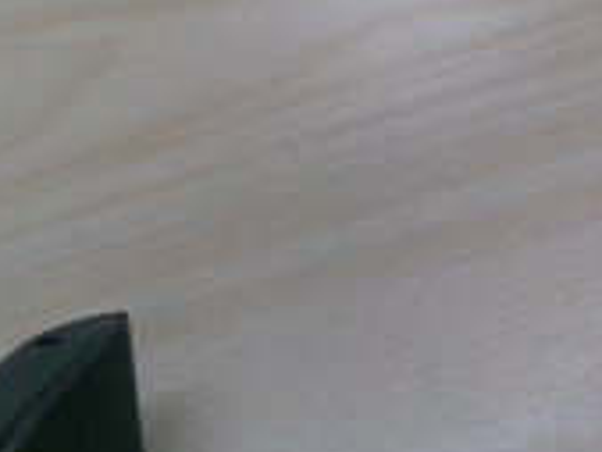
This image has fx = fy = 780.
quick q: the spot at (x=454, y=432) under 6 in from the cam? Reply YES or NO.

YES

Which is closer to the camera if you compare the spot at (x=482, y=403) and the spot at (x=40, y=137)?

spot at (x=482, y=403)

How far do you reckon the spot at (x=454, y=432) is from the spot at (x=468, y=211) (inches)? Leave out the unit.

1.5

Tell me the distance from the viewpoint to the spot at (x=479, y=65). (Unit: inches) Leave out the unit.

5.5

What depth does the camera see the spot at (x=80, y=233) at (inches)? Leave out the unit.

5.0

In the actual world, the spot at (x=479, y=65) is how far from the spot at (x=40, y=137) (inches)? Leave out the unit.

3.0

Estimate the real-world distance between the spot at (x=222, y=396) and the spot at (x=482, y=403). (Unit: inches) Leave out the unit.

1.4

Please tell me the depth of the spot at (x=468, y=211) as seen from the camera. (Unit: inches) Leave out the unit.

4.8

